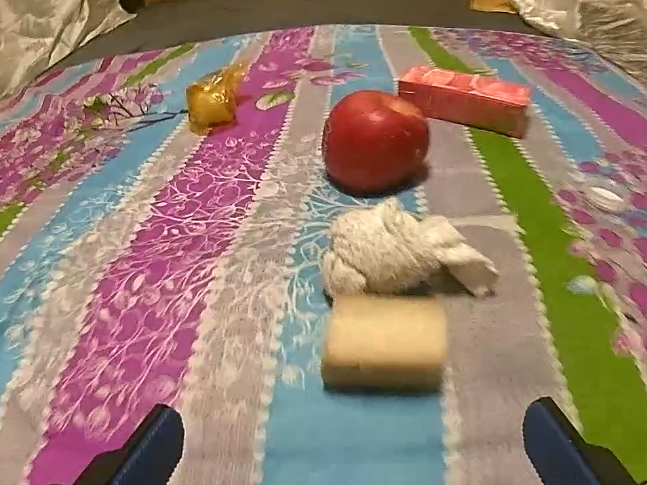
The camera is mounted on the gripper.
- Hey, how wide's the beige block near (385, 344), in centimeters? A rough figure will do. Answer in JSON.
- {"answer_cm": 5}
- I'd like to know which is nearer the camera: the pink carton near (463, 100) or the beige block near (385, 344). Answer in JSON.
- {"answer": "beige block"}
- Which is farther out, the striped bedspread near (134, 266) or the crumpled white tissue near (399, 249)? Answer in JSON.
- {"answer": "striped bedspread"}
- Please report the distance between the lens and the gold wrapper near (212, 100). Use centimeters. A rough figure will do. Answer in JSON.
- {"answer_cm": 36}
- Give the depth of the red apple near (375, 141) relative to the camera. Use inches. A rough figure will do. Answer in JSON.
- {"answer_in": 10}
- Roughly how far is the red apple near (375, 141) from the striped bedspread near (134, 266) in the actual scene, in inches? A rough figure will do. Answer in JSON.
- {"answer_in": 7}
